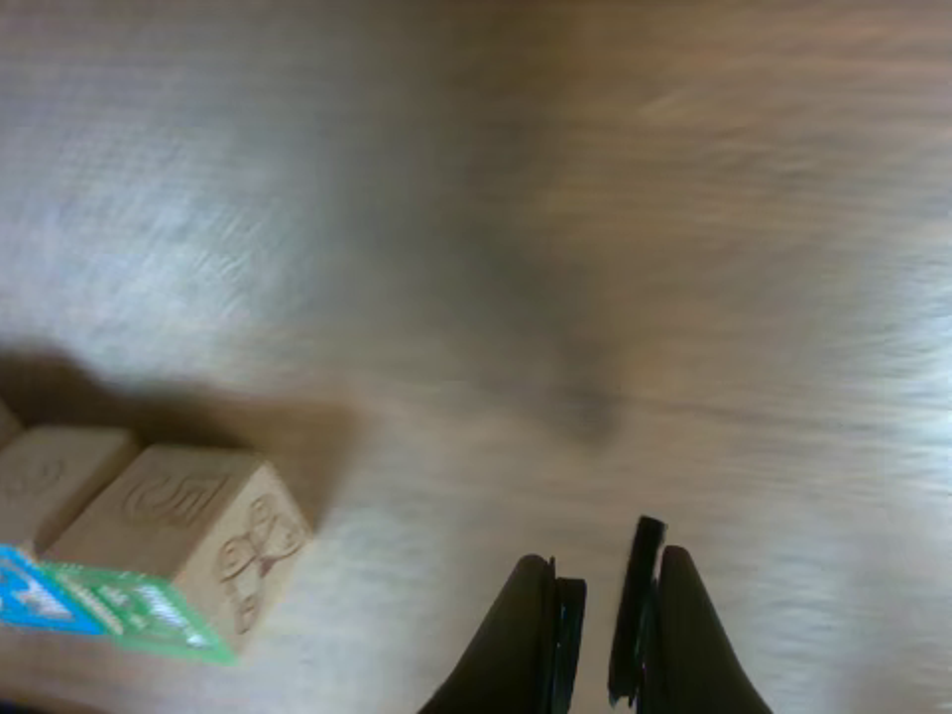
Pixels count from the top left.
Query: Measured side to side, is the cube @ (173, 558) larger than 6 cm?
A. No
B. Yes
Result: A
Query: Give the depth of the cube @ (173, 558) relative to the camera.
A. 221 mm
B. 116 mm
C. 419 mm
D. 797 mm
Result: B
